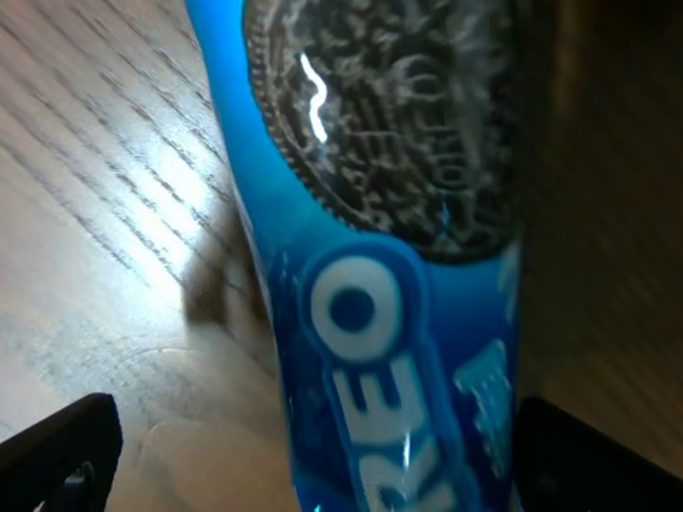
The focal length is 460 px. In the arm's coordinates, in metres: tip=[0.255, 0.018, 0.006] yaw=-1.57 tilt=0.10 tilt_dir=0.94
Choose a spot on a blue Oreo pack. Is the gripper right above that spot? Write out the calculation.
Blue Oreo pack: at (362, 84)
Going straight down, the gripper lands at: (306, 419)
Error right in the image ~ 0.007 m
Error up in the image ~ 0.066 m
Image right, in the arm's axes = (cos(yaw), sin(yaw)) = (cos(-1.57), sin(-1.57)) = (0.001, -1.000)
Image up, in the arm's axes = (-sin(yaw), cos(yaw)) = (1.000, 0.001)
Move = error right * image right + error up * image up = 0.007 * (0.001, -1.000) + 0.066 * (1.000, 0.001) = (0.066, -0.007) m
Goal = tip + move = (0.255, 0.018) + (0.066, -0.007) = (0.321, 0.011) m
Length of the move = sqrt(0.066**2 + (-0.007)**2) = 0.066 m
Lined up (within 0.02 m)? 0.066 >= 0.02, so no
